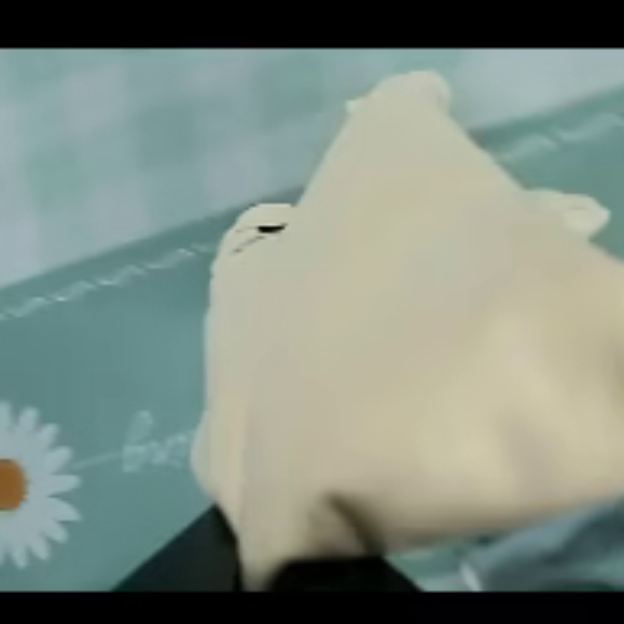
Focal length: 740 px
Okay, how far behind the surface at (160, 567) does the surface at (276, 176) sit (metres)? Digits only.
0.327

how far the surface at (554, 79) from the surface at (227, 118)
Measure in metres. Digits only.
0.191

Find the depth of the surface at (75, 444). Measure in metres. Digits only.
0.495

